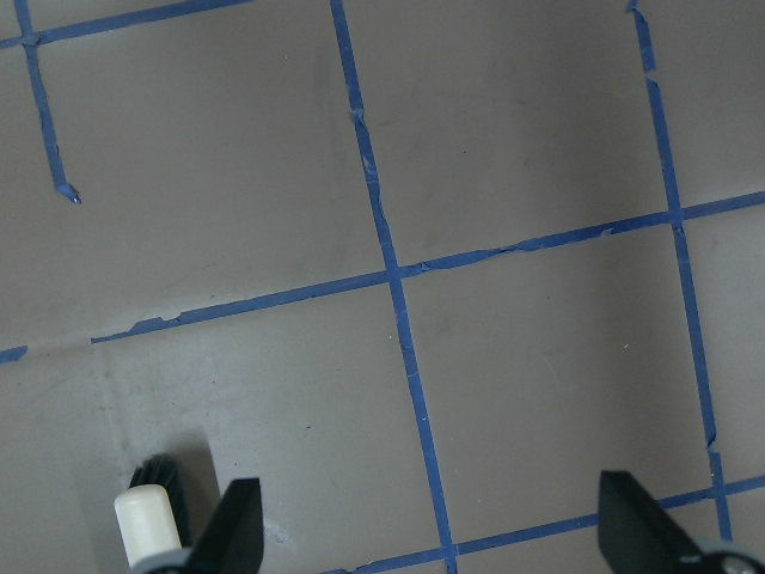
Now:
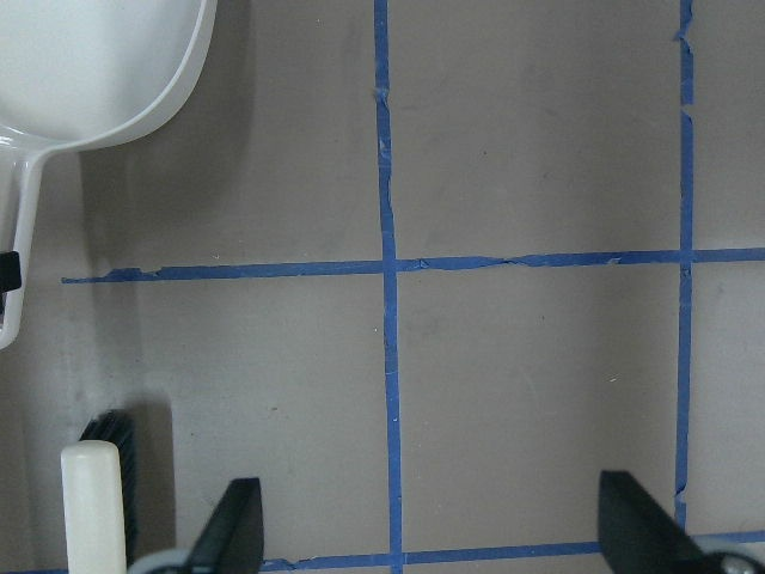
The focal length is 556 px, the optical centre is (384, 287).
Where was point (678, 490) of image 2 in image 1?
[709, 441]
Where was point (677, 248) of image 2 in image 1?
[665, 209]
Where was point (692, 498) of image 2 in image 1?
[724, 447]
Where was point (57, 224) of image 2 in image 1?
[78, 289]
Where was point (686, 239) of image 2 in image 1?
[673, 199]
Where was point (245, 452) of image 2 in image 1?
[288, 473]
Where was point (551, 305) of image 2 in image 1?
[554, 285]
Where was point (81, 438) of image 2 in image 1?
[131, 485]
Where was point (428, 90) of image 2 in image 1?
[401, 102]
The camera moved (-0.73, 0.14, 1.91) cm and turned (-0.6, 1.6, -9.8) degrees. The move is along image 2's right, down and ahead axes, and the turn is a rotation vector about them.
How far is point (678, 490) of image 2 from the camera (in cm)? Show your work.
In image 1: (709, 441)
Lens distortion: small
Corrected for the turn = (709, 441) rotated by (0.6, -1.6, 9.8) degrees = (658, 483)
Parallax in x = 658 - 678 = -20 px
Pixels from centre = 658 - 384 = 274 px
Depth = (focal length · move right - pixels from centre · move ahead) / parallax = (556 · (-0.73) - 274 · 1.91) / (-20) = (-405.88 - 523.34) / (-20) = -929.22 / (-20) = 46.5 cm
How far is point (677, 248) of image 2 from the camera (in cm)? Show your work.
In image 1: (665, 209)
Lens distortion: small
Corrected for the turn = (665, 209) rotated by (0.6, -1.6, 9.8) degrees = (656, 251)
Parallax in x = 656 - 677 = -21 px
Pixels from centre = 656 - 384 = 272 px
Depth = (focal length · move right - pixels from centre · move ahead) / parallax = (556 · (-0.73) - 272 · 1.91) / (-21) = (-405.88 - 519.52) / (-21) = -925.4 / (-21) = 44.1 cm
